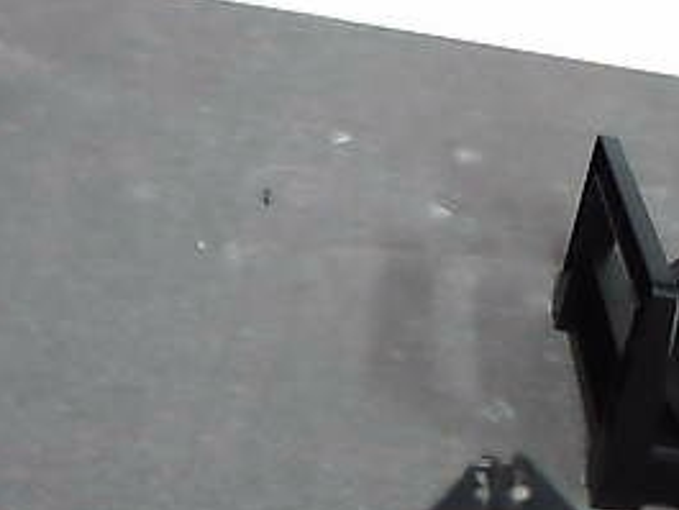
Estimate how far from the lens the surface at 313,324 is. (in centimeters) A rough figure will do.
42 centimeters
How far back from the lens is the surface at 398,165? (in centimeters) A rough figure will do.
55 centimeters
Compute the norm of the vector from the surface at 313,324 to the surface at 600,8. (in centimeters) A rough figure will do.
40 centimeters
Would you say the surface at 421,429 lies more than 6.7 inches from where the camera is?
yes
